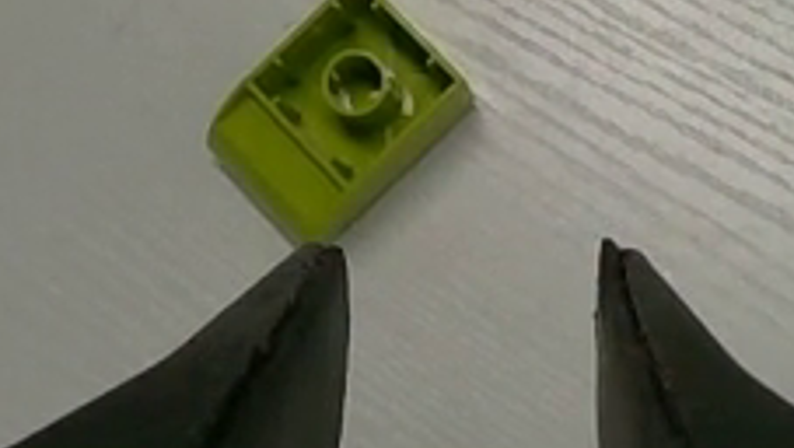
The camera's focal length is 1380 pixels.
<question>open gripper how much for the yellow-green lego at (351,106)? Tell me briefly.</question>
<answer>Something like 4.6 cm.</answer>
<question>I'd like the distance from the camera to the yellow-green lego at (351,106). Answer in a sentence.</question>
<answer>The yellow-green lego at (351,106) sits about 27.9 cm away.</answer>
